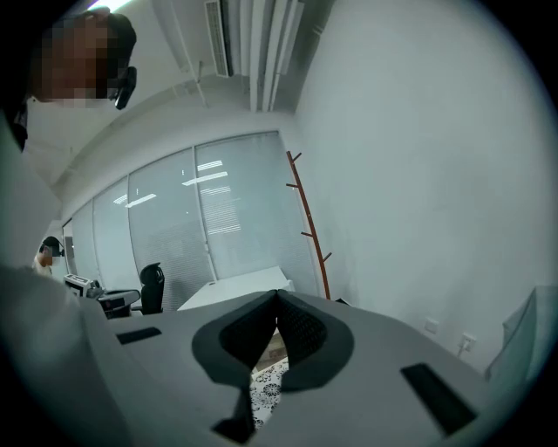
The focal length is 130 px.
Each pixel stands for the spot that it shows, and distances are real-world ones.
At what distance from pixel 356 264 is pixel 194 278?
1.611 meters

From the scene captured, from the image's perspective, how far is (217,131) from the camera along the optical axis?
1.321m

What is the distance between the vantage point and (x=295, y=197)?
142.3cm

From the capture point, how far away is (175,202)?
3.974 ft

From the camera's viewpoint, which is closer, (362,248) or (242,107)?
(362,248)

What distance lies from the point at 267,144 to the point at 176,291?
196.9cm

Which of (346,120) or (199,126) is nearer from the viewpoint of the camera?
(346,120)

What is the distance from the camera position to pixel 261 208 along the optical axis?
1359 mm

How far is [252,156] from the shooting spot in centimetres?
137.5

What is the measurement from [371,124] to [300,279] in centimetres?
149.5

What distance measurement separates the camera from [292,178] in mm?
1432

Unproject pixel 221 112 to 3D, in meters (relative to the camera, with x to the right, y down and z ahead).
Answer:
(-0.750, -1.464, 1.337)

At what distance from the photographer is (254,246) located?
4.347 ft

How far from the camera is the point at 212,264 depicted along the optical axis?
123.5 centimetres

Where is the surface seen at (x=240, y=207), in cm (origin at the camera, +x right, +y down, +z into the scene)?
(-40.3, -17.2, 132.4)

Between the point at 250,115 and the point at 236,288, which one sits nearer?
the point at 236,288

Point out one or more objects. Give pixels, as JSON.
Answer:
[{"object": "cushion", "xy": [267, 388]}]

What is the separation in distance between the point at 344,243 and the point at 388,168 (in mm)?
781
